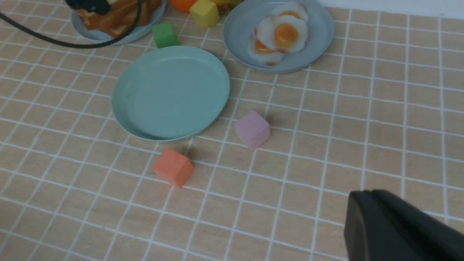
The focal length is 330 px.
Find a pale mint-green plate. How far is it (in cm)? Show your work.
Location: (171, 91)
Opposite edges: (111, 103), (230, 84)
Apparent size = √((230 - 111)² + (103 - 84)²) = 121 px
Actual size ≈ 18.8 cm
Depth = focal length × actual size / apparent size = 330 × 18.8 / 121 = 51.3 cm
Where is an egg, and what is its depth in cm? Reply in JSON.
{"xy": [269, 57], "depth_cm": 53.3}
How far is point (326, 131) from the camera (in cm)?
46.8
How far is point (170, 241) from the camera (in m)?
0.42
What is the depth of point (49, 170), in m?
0.49
